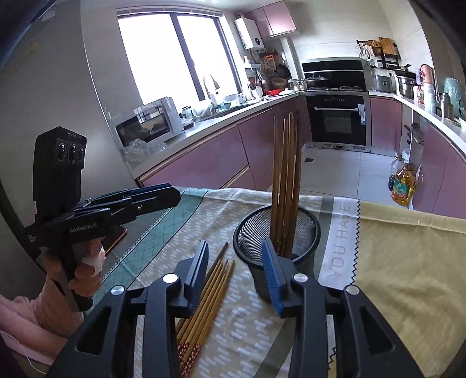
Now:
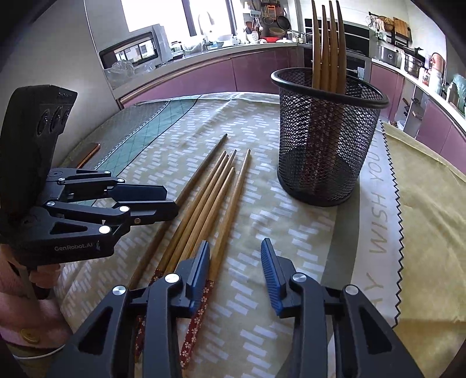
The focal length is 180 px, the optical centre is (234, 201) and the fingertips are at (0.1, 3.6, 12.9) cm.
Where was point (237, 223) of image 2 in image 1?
[223, 315]
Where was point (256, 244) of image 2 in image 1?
[233, 328]
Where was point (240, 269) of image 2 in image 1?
[222, 341]
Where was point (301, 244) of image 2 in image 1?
[261, 329]
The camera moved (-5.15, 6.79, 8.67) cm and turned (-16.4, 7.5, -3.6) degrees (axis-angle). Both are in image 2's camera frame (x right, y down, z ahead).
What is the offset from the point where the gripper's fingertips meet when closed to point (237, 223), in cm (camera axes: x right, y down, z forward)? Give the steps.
Match in image 1: (223, 315)
Lens distortion: too large to triangulate
Estimated depth ≈ 14.4 cm
Right of the camera = (x − centre x) × depth ÷ focal length = (237 − 234) × 14.4 ÷ 180 = 0.2 cm
Down from the camera = (y − centre y) × depth ÷ focal length = (223 − 201) × 14.4 ÷ 180 = 1.8 cm
From the fingertips = (right, down, depth) − fingertips = (0.2, 1.8, 14.4) − (0.1, 3.6, 12.9) = (0.1, -1.8, 1.5) cm
Between the fingers? no
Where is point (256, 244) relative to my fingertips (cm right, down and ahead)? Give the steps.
Match in image 1: (233, 328)
Lens distortion: significant, but it mostly cancels in the depth
With the camera's turn undone = (233, 328) rotated by (16.4, -7.5, 3.6) degrees = (205, 262)
Parallax in x = 205 − 256 = -51 px
Pixels from centre = 205 − 234 = -29 px
Depth = (focal length × move right − pixels from centre × move ahead) ÷ parallax = (180 × (-5.15) − (-29) × 8.67) ÷ (-51) = (-927 − (-251.43)) ÷ (-51) = -675.57 ÷ (-51) = 13.2 cm
Right of the camera = (x − centre x) × depth ÷ focal length = (256 − 234) × 13.2 ÷ 180 = 1.6 cm
Down from the camera = (y − centre y) × depth ÷ focal length = (244 − 201) × 13.2 ÷ 180 = 3.2 cm
From the fingertips = (right, down, depth) − fingertips = (1.6, 3.2, 13.2) − (0.1, 3.6, 12.9) = (1.5, -0.4, 0.3) cm
Between the fingers? yes
